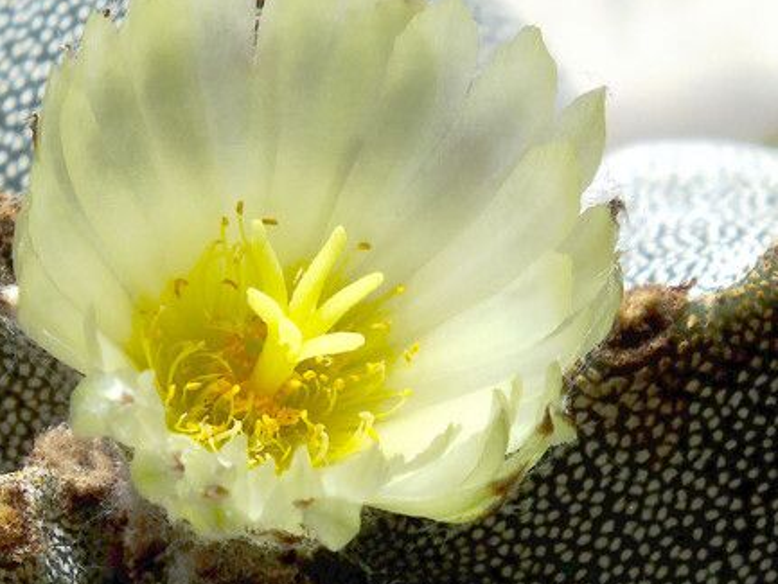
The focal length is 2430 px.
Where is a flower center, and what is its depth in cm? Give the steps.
Location: (270, 349)
Opposite edges: (141, 313), (403, 392)
Size in pixels = √((403 − 141)² + (392 − 313)²) = 274 px
Physical size ≈ 2.0 cm
Depth = focal length × physical size / size in pixels = 2430 × 2.0 / 274 = 17.7 cm
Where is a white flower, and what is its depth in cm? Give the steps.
Location: (311, 248)
Opposite edges: (53, 76), (565, 421)
Size in pixels = √((565 − 53)² + (421 − 76)²) = 617 px
Physical size ≈ 4.3 cm
Depth = focal length × physical size / size in pixels = 2430 × 4.3 / 617 = 16.9 cm
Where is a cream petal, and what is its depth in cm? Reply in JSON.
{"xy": [322, 81], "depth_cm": 17.2}
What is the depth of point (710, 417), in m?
0.184
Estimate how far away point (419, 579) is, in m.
0.186
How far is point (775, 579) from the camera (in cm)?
19.0
